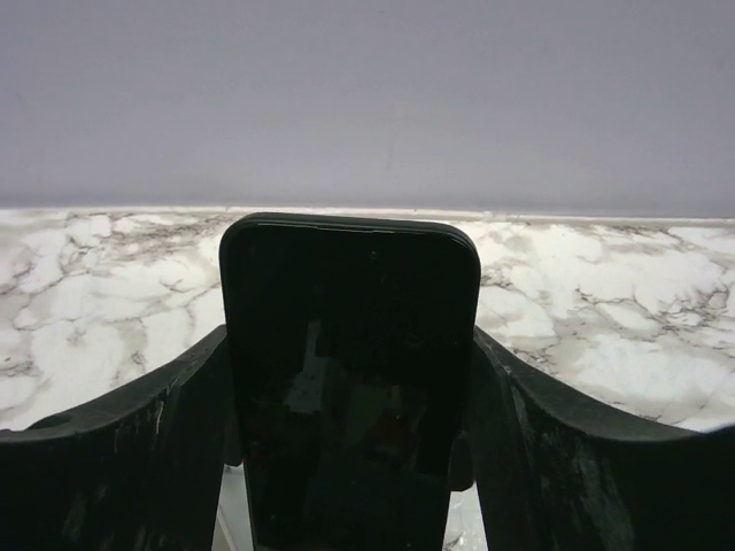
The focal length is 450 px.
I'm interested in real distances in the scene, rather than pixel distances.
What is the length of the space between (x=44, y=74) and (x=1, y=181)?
0.167m

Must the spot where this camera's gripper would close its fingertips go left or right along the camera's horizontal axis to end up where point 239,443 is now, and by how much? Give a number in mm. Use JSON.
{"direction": "left", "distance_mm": 35}

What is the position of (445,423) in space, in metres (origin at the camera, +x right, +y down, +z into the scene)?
(0.022, 0.043, 0.133)

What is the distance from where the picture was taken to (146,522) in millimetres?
83

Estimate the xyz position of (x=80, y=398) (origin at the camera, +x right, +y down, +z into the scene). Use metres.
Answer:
(-0.234, 0.098, 0.360)

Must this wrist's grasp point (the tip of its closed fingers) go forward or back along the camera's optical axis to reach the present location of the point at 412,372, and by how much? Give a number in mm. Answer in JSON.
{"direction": "back", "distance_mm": 21}

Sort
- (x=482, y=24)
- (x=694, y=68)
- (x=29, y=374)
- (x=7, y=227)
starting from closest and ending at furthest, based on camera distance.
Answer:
(x=482, y=24) → (x=694, y=68) → (x=29, y=374) → (x=7, y=227)

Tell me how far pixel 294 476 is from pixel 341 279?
71 mm

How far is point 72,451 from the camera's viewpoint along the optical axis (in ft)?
0.205

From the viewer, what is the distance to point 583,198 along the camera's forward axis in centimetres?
46.3

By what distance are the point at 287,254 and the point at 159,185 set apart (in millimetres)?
391

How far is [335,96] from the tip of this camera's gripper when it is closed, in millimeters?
270

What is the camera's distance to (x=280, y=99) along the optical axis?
14.26 inches

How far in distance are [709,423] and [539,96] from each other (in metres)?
0.298

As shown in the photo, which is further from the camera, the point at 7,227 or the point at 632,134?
the point at 7,227

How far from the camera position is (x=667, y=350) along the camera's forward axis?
15.53 inches

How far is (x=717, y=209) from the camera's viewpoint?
470mm

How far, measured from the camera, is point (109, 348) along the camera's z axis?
0.382 m

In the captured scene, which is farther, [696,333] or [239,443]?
[696,333]

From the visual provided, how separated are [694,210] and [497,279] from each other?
237mm

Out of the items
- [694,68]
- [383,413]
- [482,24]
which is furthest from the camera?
[694,68]

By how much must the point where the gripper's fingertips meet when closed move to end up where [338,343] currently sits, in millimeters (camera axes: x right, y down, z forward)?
(-3, -1, -22)

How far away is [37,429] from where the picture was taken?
2.89 inches

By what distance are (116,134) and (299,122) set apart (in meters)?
0.164

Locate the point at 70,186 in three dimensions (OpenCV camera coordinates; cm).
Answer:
(-30.2, -9.2, 44.9)

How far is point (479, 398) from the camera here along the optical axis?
12.1cm

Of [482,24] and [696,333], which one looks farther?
[696,333]
